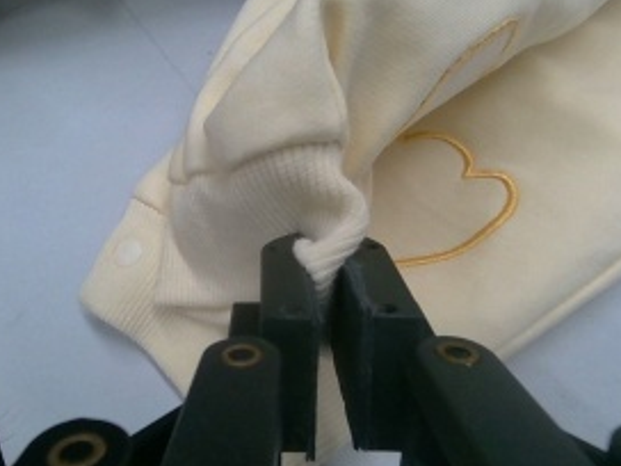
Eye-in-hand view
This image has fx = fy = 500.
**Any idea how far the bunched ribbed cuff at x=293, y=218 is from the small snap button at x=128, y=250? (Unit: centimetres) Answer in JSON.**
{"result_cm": 7.2}

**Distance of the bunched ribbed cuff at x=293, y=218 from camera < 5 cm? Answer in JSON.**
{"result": false}

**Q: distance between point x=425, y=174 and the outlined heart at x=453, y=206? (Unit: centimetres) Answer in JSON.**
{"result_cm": 1.6}

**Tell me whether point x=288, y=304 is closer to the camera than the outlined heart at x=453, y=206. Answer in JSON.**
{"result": true}

